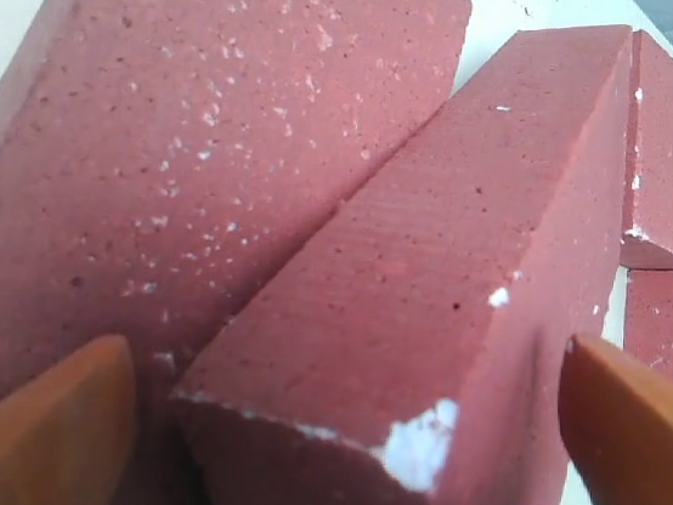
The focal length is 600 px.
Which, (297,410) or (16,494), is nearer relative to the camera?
(16,494)

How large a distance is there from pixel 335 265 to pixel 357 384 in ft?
0.12

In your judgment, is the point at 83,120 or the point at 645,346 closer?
the point at 83,120

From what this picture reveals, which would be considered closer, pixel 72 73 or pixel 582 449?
pixel 582 449

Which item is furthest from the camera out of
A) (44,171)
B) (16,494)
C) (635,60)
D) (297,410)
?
(635,60)

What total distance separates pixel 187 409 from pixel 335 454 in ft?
0.10

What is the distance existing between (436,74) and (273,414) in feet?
0.48

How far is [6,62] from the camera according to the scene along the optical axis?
0.16m

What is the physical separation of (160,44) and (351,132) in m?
0.06

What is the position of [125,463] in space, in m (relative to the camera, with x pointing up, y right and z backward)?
(-0.036, -0.036, -0.106)

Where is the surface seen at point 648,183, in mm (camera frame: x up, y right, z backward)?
(38, 174, -333)

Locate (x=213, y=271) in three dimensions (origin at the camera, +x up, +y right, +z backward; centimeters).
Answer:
(-0.5, -3.0, -14.6)

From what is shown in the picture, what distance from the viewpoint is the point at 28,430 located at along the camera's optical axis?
82mm

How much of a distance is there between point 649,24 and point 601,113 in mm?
355

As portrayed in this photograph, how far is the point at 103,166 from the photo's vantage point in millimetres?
129

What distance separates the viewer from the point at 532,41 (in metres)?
0.25

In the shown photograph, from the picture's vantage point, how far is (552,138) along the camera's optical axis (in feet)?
0.56

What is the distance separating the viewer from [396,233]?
140mm

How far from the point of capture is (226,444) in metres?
0.11

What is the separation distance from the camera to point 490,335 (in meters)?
0.11

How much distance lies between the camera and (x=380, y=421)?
0.09 meters

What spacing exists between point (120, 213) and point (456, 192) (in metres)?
0.08

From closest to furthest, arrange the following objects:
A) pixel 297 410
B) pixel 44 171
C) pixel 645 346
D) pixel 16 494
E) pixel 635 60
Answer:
pixel 16 494
pixel 297 410
pixel 44 171
pixel 635 60
pixel 645 346
